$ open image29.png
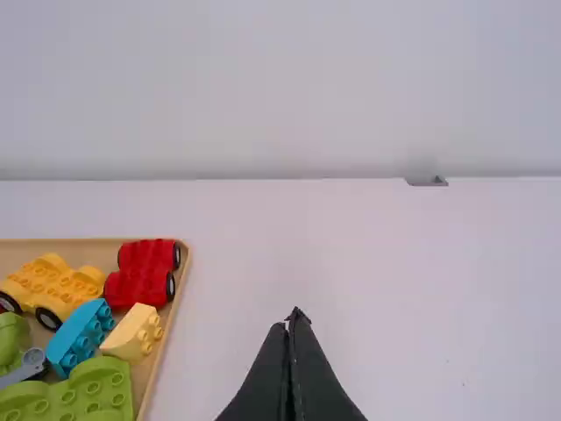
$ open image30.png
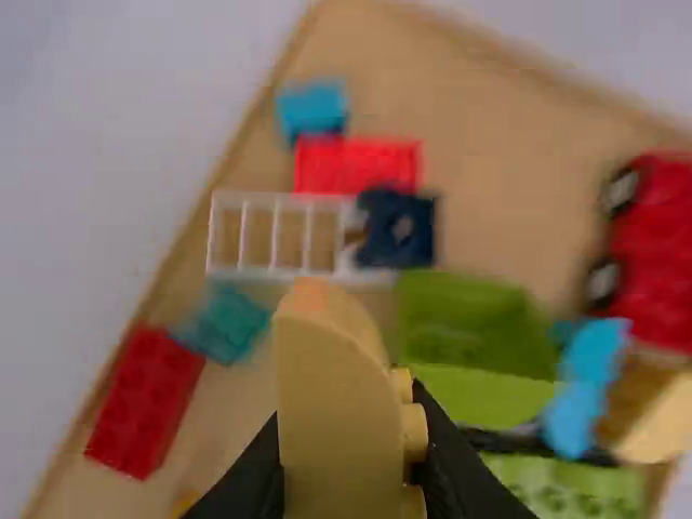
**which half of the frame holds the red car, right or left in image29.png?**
left

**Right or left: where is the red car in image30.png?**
right

